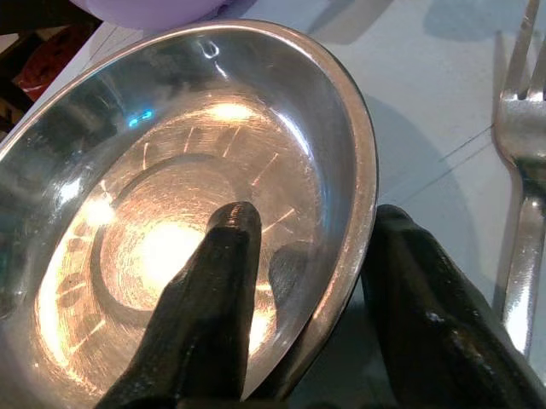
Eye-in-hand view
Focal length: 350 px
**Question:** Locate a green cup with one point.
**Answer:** not visible

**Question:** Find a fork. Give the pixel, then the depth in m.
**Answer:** (x=522, y=213), 0.090 m

